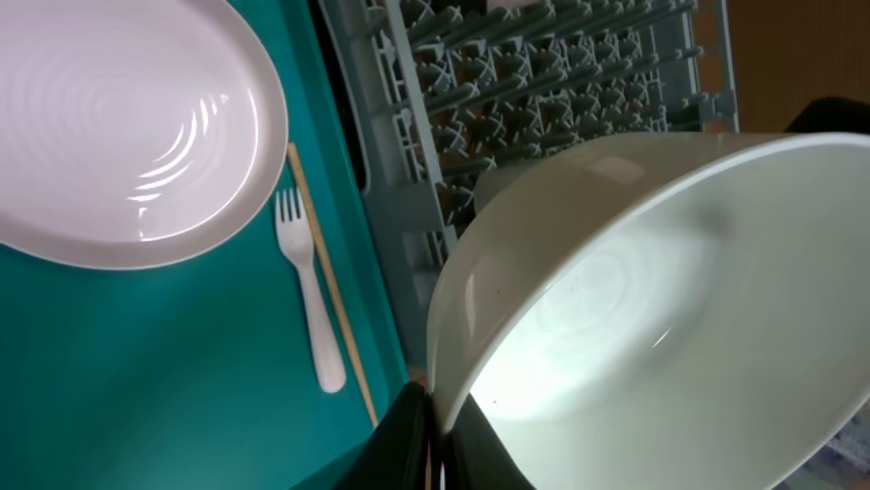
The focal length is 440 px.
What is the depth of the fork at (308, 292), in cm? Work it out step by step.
Actual span ≈ 15.9 cm
Edge pixels: (283, 191), (333, 393)
Apparent span = √((333 − 283)² + (393 − 191)²) = 208 px
Depth = focal length × actual span ÷ apparent span = 440 × 15.9 ÷ 208 = 33.6 cm
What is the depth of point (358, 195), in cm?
34.6
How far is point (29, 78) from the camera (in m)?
0.239
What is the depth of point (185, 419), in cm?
29.0
